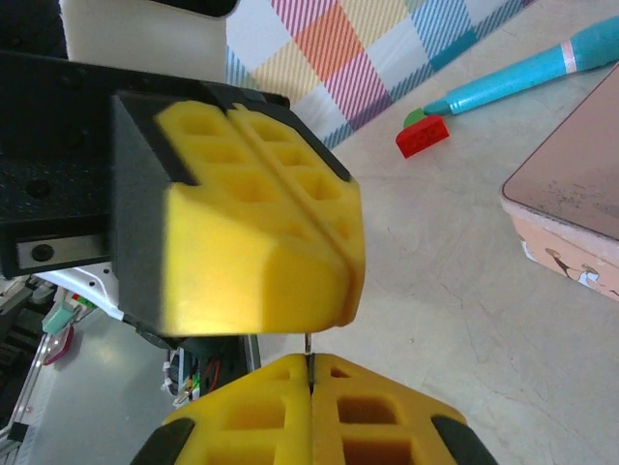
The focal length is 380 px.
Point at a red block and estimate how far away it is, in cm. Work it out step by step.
Pixel: (428, 131)
Opposite edges: (399, 147), (443, 123)
Apparent size = sqrt((443 - 399)^2 + (147 - 123)^2) = 50 px
Physical size: about 6.2 cm
Distance = focal length * physical size / apparent size = 380 * 6.2 / 50 = 47.1 cm
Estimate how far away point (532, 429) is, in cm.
27.0
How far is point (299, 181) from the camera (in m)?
0.092
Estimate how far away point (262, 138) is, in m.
0.105
